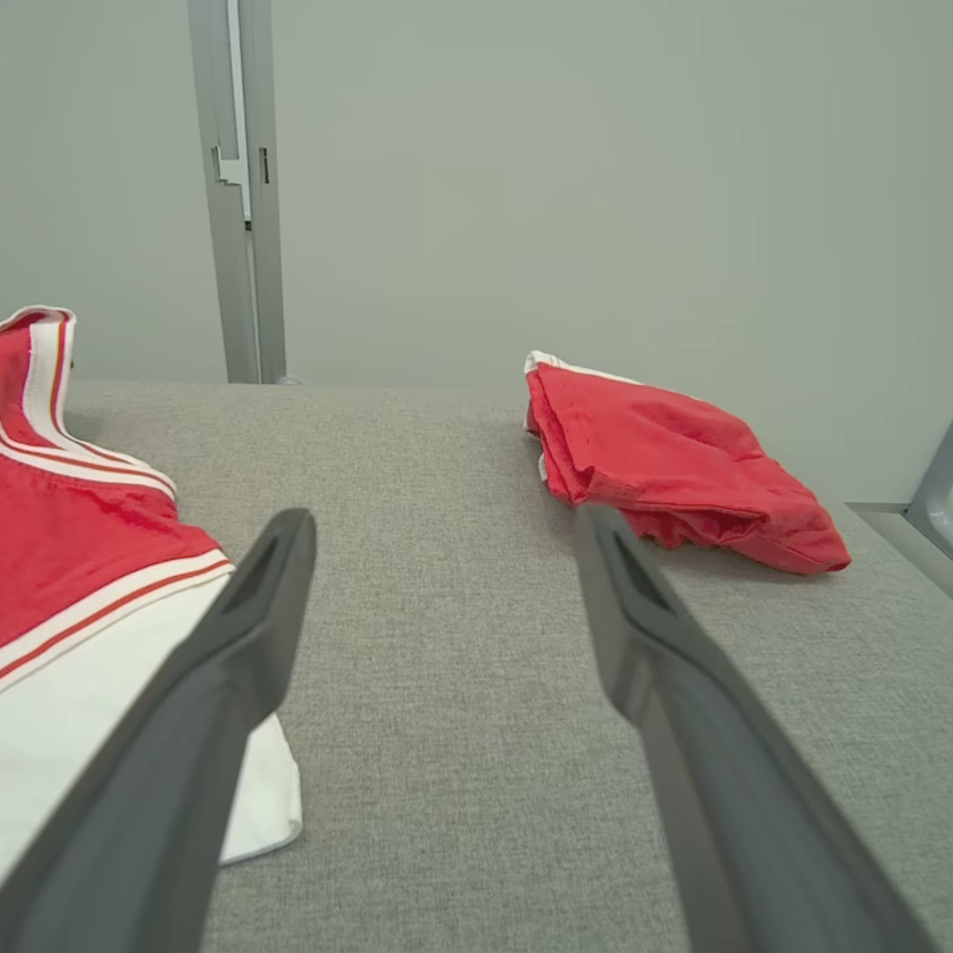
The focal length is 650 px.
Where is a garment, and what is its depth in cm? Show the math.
Pixel: (653, 454)
Opposite edges: (529, 427), (829, 517)
Size in the image = √((829 - 529)² + (517 - 427)²) = 313 px
Actual size ≈ 15.2 cm
Depth = focal length × actual size / size in the image = 650 × 15.2 / 313 = 31.6 cm
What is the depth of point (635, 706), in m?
0.081
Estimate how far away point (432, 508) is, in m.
0.345
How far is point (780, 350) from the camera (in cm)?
83.3
